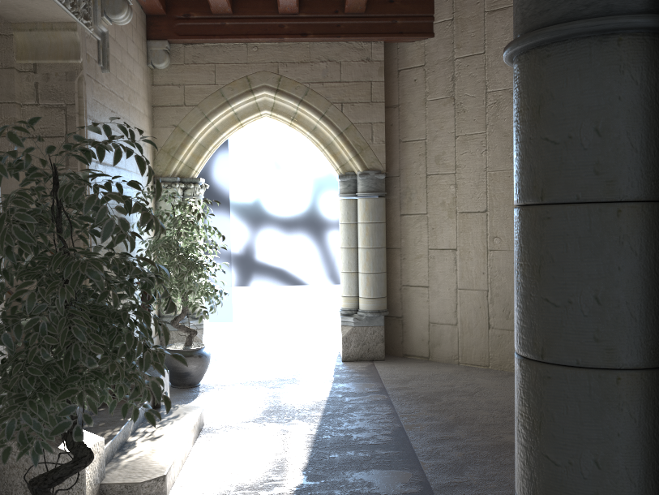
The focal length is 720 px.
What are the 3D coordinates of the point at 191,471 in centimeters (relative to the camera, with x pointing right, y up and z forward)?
(-72, -117, 372)

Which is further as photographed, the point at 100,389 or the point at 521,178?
the point at 100,389

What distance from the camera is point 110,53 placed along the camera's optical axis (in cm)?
519

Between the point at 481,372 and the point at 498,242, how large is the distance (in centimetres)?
111

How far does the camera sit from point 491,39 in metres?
6.10

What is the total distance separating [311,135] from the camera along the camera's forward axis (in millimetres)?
6775

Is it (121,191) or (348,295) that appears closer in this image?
(121,191)

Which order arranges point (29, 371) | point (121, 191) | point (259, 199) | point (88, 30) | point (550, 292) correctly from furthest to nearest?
point (259, 199)
point (88, 30)
point (121, 191)
point (29, 371)
point (550, 292)

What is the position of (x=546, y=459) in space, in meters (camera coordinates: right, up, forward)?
(0.32, -0.31, 1.05)

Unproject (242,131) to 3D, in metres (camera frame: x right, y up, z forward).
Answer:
(-1.02, 1.36, 8.45)

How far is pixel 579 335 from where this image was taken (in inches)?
39.8

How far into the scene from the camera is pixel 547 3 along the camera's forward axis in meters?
1.03

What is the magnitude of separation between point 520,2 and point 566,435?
64 cm

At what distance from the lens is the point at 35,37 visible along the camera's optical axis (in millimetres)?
4453

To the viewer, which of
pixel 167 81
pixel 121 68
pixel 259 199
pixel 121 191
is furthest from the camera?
pixel 259 199

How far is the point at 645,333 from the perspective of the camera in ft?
3.25

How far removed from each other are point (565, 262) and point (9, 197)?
5.55 ft

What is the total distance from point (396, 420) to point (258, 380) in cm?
163

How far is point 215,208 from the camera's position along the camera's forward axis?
847cm

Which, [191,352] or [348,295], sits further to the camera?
[348,295]

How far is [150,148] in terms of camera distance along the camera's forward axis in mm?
6445

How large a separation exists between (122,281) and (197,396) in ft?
10.4

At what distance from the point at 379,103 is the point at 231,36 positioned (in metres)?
1.46
